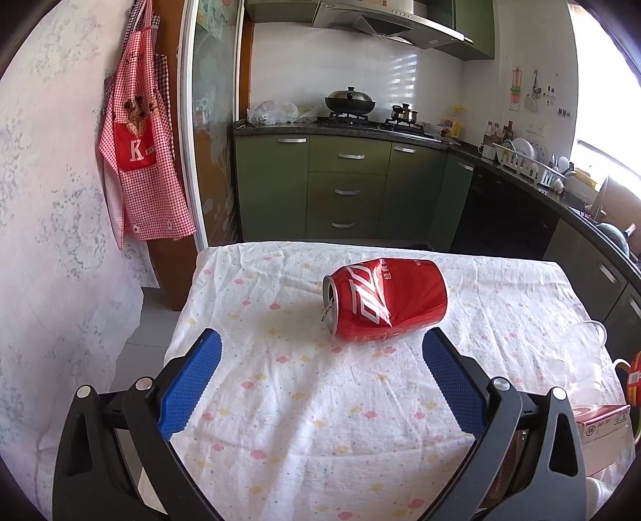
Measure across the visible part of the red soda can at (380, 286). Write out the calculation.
Real size ≈ 7.2 cm
Opposite edges: (375, 259), (391, 336)
Size in pixels = √((391 - 375)² + (336 - 259)²) = 79 px
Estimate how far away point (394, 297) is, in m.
0.209
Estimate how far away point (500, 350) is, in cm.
20.7
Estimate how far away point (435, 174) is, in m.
1.370
